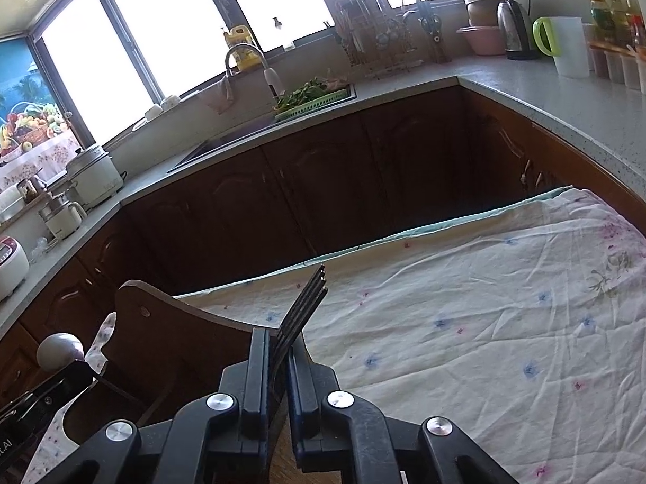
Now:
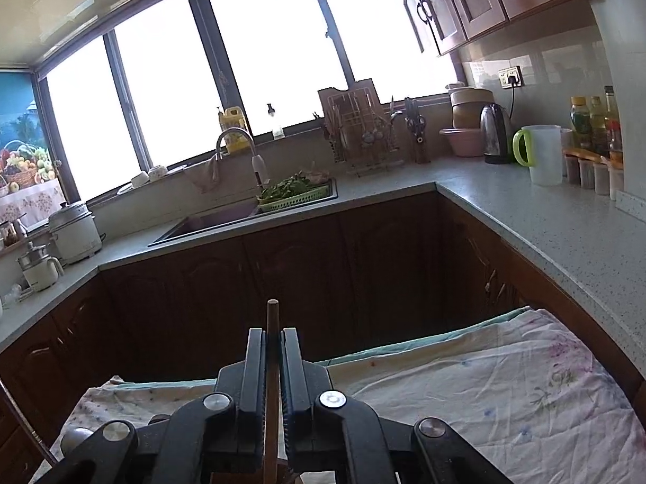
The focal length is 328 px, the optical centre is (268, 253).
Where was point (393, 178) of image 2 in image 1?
[413, 76]
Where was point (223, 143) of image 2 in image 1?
[233, 61]
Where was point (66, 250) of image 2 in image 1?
[88, 194]
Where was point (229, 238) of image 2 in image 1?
[249, 149]
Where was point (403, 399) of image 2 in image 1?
[445, 282]
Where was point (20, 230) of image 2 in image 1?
[39, 185]
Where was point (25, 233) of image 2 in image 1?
[44, 187]
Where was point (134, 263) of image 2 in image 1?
[155, 191]
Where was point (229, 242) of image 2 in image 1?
[248, 154]
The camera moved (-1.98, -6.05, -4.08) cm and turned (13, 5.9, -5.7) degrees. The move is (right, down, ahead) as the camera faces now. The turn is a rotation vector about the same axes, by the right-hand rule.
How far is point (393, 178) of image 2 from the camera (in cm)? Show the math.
In image 1: (413, 76)
Lens distortion: too large to triangulate
Depth ~ 116.2 cm
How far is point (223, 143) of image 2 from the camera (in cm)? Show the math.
In image 1: (233, 61)
Lens distortion: too large to triangulate
Depth ~ 160.1 cm
